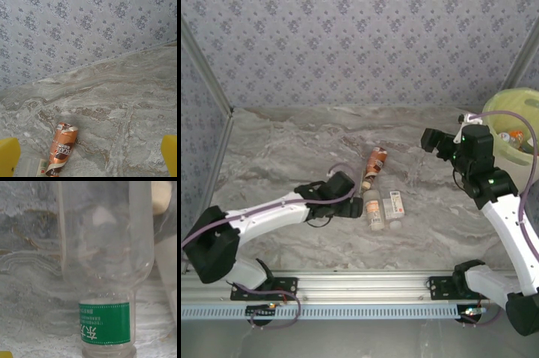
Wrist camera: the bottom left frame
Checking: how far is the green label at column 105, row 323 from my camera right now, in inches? 4.6
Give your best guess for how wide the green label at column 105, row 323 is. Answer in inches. 1.3
